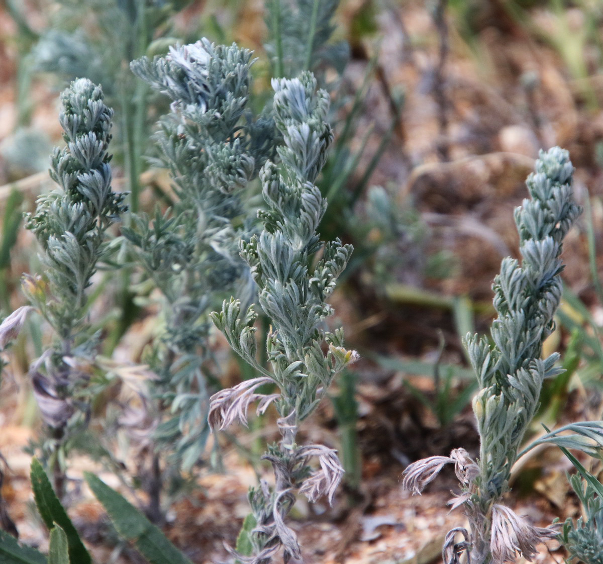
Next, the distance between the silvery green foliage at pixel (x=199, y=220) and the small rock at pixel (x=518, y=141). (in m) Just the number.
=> 0.316
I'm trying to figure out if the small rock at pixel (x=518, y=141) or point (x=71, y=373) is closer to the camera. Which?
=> point (x=71, y=373)
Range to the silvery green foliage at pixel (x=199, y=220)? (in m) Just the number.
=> 0.346
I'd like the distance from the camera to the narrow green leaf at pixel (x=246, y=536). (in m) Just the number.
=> 0.348
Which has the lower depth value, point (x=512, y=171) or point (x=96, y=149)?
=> point (x=96, y=149)
